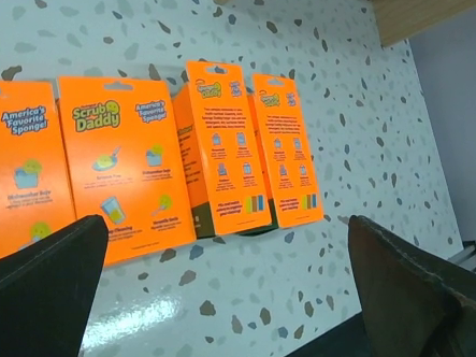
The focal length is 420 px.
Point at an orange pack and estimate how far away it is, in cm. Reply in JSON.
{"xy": [118, 122], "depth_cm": 35.2}
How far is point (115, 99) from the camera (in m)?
0.355
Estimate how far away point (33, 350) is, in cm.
9.6
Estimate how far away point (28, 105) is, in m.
0.307
